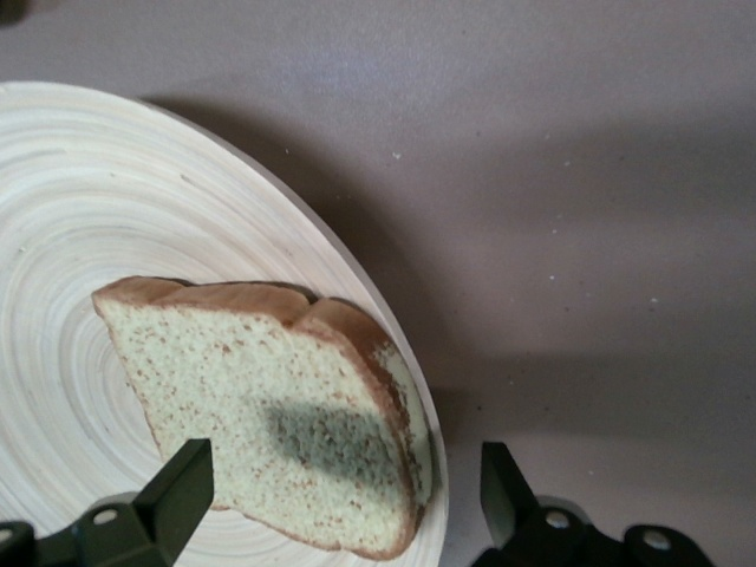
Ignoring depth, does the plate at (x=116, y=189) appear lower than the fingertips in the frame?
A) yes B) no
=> B
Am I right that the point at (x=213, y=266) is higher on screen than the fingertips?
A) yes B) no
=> A
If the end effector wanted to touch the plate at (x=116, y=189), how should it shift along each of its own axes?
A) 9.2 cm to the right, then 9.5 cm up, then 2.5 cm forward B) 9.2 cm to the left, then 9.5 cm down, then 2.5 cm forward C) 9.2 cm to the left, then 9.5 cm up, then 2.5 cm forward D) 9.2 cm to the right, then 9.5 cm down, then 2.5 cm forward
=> C
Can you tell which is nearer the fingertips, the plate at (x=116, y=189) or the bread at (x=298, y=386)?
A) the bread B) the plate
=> A
